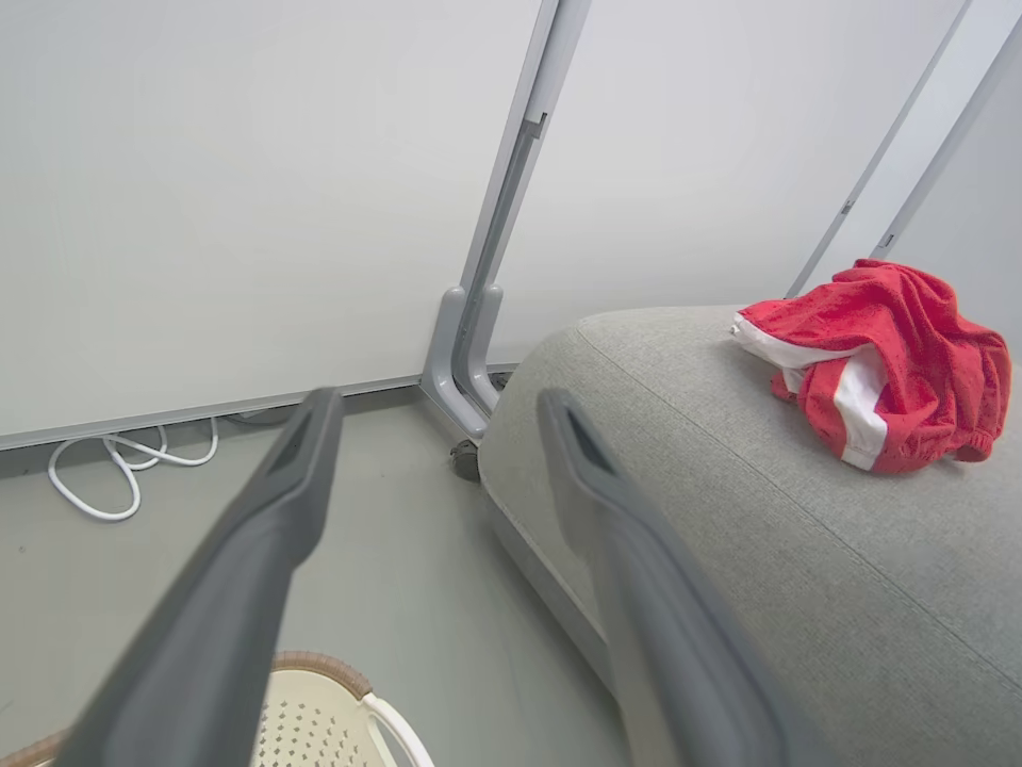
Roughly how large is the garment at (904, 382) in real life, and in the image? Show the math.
True size ≈ 17.8 cm
Edges: (813, 289), (981, 460)
Apparent size = sqrt((981 - 813)^2 + (460 - 289)^2) = 240 px
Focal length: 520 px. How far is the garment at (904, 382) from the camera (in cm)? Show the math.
Depth = focal length * true size / apparent size = 520 * 17.8 / 240 = 38.6 cm
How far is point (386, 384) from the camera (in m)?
0.820
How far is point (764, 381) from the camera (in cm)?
46.1
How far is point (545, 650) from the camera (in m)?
0.583
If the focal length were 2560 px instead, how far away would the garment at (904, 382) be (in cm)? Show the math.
Depth = focal length * true size / apparent size = 2560 * 17.8 / 240 = 189.9 cm
